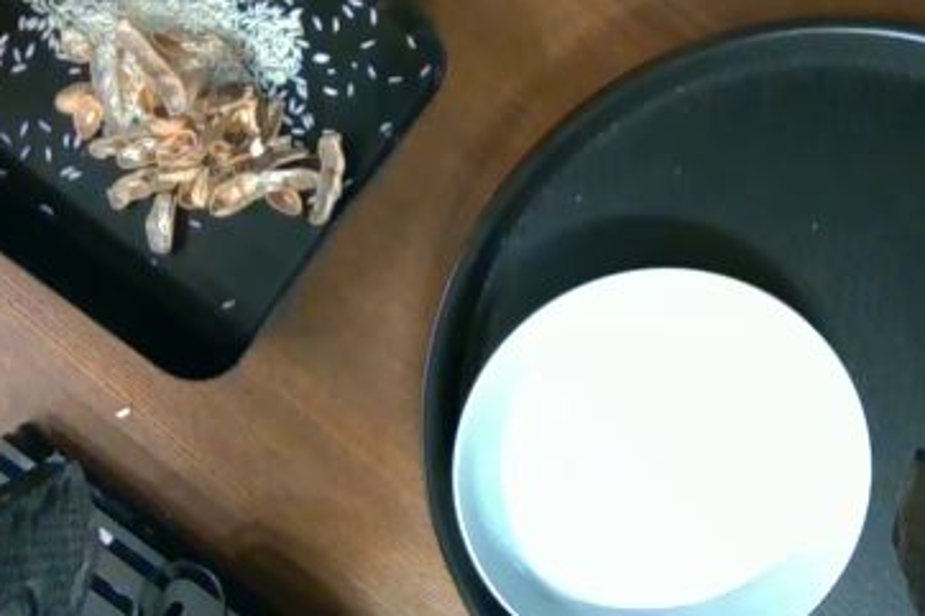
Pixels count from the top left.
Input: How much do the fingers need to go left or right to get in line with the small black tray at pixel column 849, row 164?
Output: Laterally, the small black tray at pixel column 849, row 164 lies away from the gripper tips by 158 millimeters right.
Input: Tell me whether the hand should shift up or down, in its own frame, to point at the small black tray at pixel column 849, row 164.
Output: In the tool frame, the vertical direction toward the small black tray at pixel column 849, row 164 is down.
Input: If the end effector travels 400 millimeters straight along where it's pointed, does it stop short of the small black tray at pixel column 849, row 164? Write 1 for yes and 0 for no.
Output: 0
